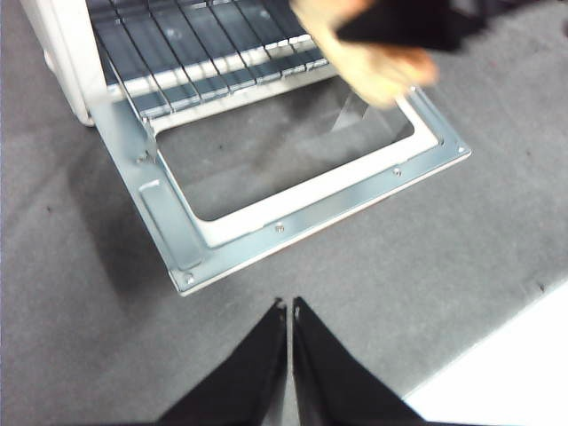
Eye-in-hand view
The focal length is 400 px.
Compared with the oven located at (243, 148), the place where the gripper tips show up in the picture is lower.
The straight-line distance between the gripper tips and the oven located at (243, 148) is 26.0 cm.
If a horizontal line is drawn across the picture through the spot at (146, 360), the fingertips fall above it.
